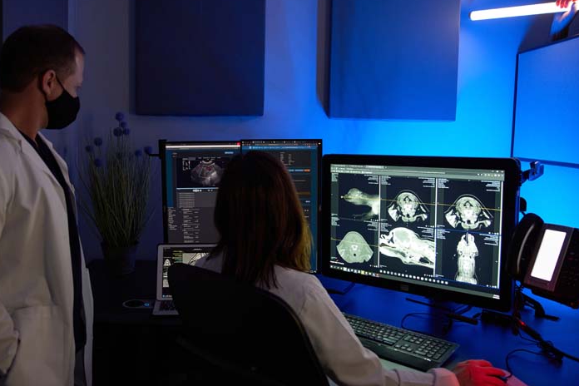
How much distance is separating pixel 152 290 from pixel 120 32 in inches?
46.8

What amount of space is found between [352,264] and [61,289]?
1.00m

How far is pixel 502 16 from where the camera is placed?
7.42ft

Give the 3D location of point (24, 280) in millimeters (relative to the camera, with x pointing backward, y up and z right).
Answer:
(-1471, -242, -730)

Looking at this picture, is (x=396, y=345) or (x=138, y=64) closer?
(x=396, y=345)

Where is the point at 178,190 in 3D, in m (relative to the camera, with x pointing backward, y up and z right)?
(-2.21, 0.01, -0.45)

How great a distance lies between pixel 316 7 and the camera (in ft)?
8.37

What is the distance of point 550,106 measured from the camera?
7.73 ft

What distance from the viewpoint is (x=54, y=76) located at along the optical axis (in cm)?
159

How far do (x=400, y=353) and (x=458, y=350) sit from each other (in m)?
0.19

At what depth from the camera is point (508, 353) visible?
5.29 feet

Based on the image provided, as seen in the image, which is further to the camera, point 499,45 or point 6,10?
point 499,45

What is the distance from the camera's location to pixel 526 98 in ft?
8.33

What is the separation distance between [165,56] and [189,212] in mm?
736

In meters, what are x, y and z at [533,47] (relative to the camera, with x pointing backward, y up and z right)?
(-2.53, 0.66, 1.10)

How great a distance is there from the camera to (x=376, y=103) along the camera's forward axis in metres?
2.56

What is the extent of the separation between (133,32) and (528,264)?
187cm

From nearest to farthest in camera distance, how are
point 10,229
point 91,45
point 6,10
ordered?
point 10,229
point 6,10
point 91,45

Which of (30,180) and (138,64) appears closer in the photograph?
(30,180)

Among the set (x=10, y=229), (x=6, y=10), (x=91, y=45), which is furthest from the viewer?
(x=91, y=45)

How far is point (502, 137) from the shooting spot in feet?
8.75

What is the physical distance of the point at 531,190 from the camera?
100 inches

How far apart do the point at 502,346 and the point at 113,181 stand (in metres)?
1.58
